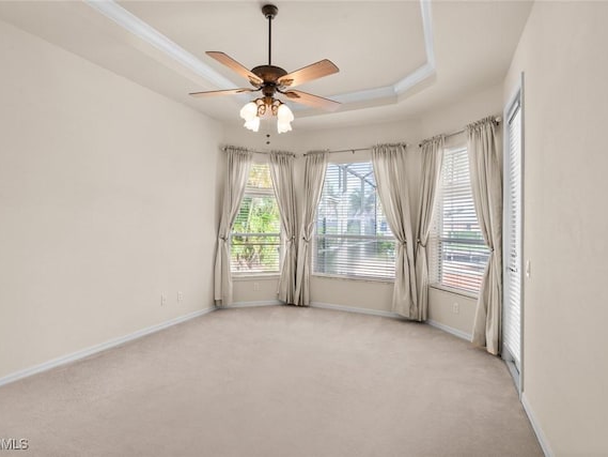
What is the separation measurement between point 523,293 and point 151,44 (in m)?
3.71

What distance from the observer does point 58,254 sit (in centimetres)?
313

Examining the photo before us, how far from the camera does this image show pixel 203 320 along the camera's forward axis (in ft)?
15.2

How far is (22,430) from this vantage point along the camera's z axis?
2139 millimetres

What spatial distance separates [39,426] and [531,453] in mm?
2911

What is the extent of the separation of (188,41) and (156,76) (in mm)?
602

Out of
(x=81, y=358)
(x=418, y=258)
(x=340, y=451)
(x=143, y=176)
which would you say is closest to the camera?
(x=340, y=451)

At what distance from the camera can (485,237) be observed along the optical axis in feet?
12.2

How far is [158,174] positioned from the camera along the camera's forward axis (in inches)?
166

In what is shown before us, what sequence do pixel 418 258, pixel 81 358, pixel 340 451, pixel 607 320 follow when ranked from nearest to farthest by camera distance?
pixel 607 320, pixel 340 451, pixel 81 358, pixel 418 258

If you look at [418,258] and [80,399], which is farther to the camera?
[418,258]

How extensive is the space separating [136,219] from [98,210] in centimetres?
48

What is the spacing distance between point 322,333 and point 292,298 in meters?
1.37

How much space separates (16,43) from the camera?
2765 mm

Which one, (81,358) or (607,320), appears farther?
(81,358)

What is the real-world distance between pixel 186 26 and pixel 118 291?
8.71 ft

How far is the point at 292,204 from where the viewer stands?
18.0 ft

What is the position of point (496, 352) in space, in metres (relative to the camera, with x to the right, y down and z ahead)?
(1.84, 1.19, 3.50)

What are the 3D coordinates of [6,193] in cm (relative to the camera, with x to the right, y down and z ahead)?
(-229, -27, 272)

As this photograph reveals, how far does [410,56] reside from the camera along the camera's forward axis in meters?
3.63

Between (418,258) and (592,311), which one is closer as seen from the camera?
(592,311)

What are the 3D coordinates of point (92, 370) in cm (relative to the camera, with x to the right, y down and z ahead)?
(-180, 120, 301)

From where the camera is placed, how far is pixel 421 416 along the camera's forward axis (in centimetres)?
240
